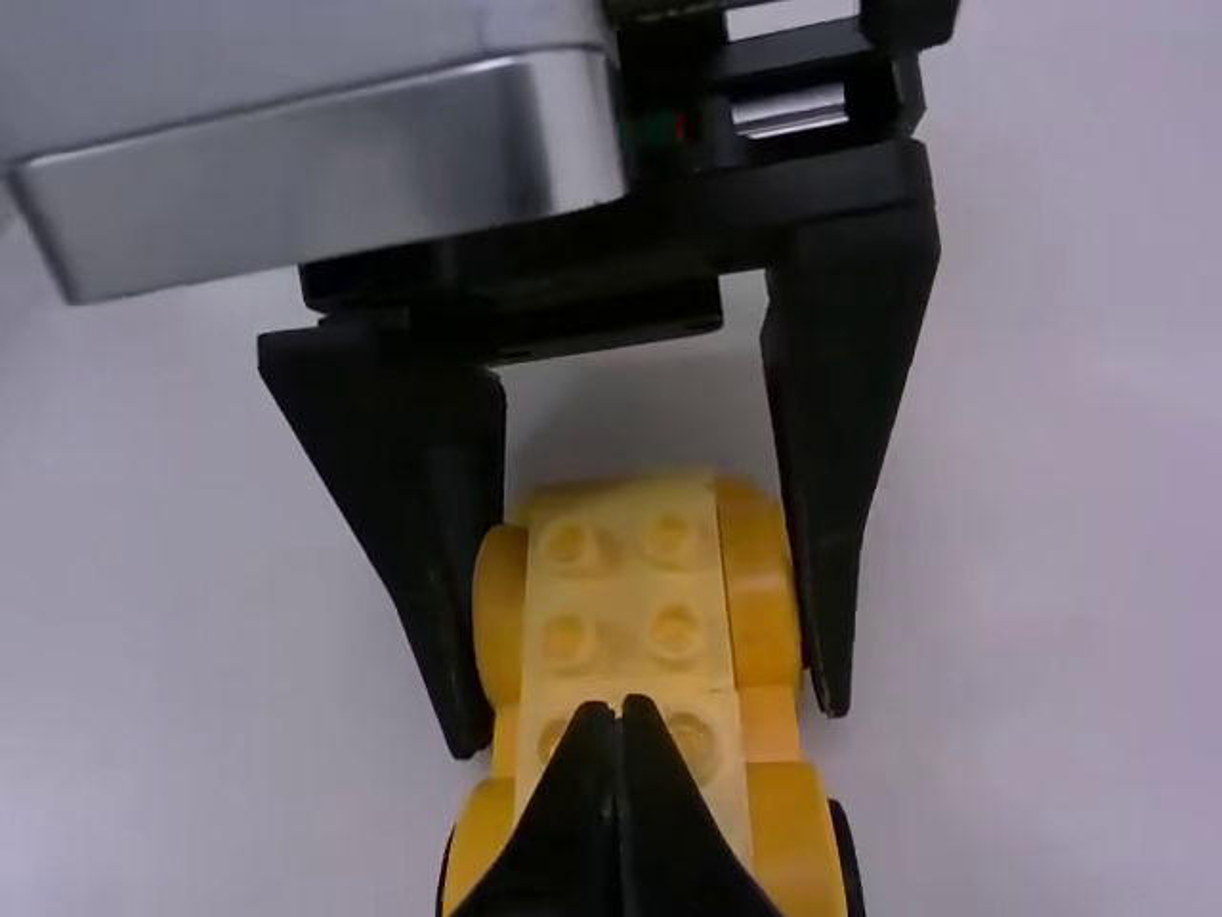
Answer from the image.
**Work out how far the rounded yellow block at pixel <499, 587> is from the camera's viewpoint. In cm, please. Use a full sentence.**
The z-distance from the camera to the rounded yellow block at pixel <499, 587> is 12 centimeters.

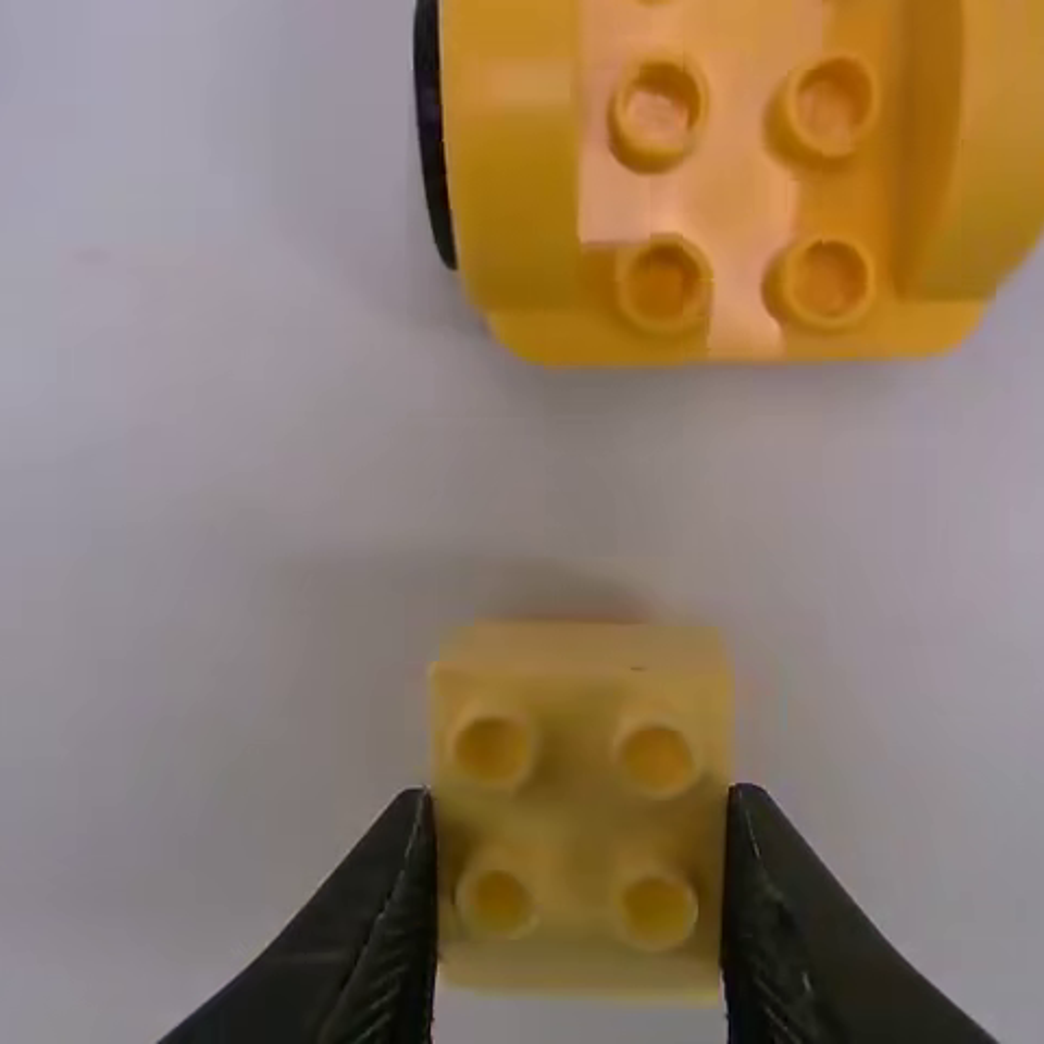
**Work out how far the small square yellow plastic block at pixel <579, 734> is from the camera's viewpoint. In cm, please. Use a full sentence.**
The z-distance from the camera to the small square yellow plastic block at pixel <579, 734> is 9 centimeters.

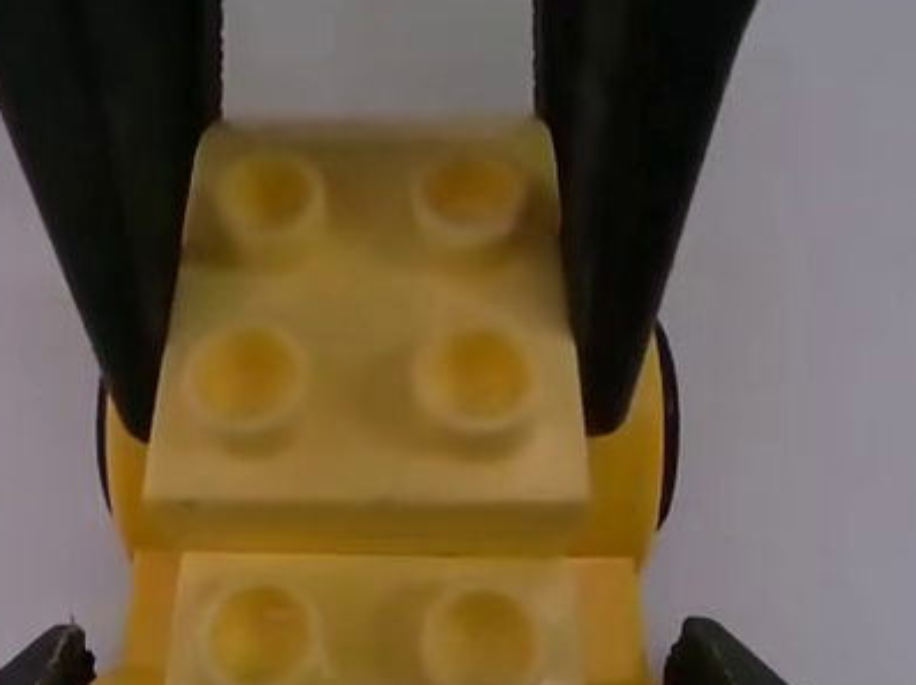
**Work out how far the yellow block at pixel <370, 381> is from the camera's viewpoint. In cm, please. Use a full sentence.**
The z-distance from the camera to the yellow block at pixel <370, 381> is 7 centimeters.

